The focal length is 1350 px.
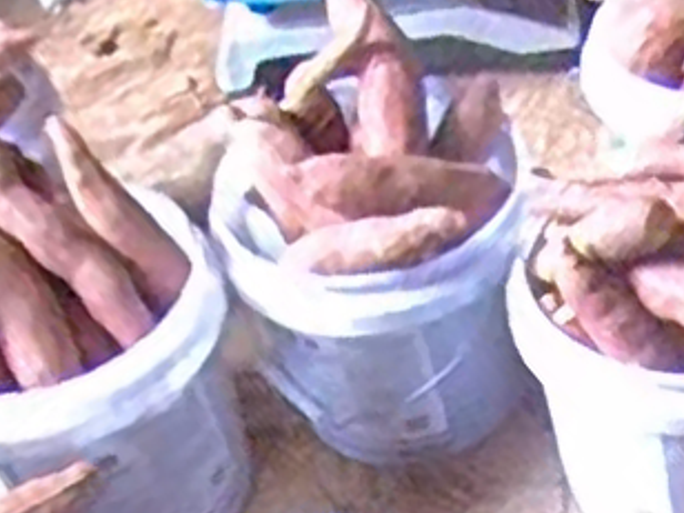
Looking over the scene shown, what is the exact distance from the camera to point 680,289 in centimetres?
71.7

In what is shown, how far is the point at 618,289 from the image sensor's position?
728 mm

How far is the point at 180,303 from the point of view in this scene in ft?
2.62

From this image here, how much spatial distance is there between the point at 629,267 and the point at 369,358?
190 millimetres

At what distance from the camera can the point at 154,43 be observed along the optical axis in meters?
1.42

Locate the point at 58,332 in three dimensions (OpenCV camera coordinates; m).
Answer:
(-0.171, 0.047, 0.862)

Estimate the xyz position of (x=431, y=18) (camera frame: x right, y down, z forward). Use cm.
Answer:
(7.8, -20.2, 115.5)

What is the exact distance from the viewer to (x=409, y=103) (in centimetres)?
87.4

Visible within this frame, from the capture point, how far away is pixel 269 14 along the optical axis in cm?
121.5

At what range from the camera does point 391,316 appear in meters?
0.82

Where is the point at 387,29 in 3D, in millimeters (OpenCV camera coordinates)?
(31, -147, 886)

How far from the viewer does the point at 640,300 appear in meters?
0.73

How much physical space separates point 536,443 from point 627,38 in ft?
0.94

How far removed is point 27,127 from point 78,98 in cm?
34.1

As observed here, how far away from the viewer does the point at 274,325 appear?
862 millimetres
